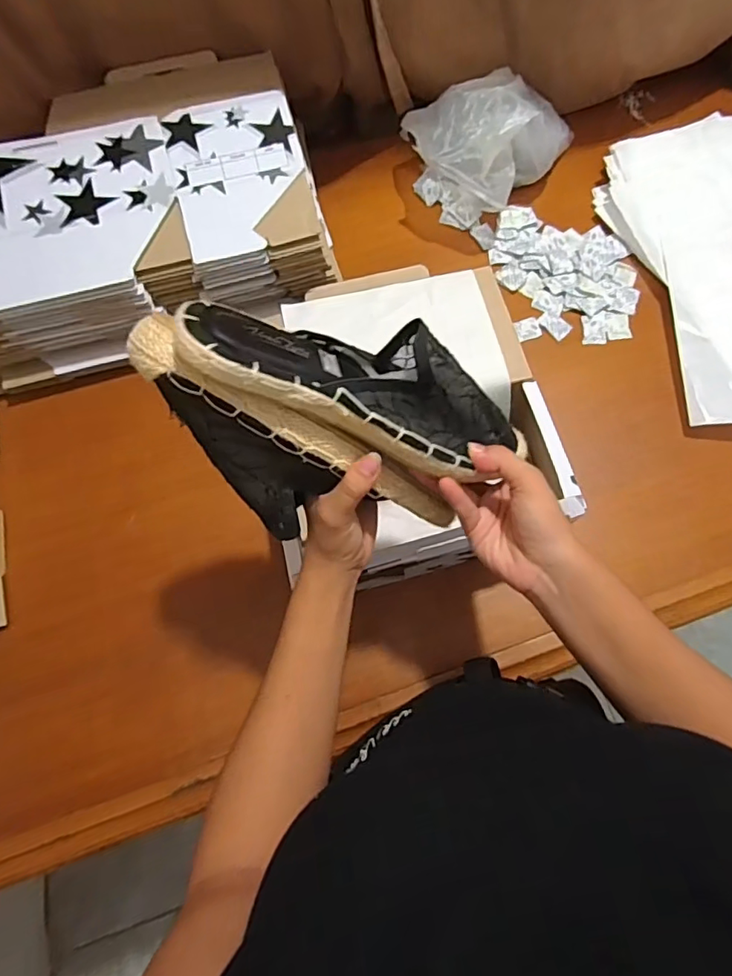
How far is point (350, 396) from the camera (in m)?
0.307
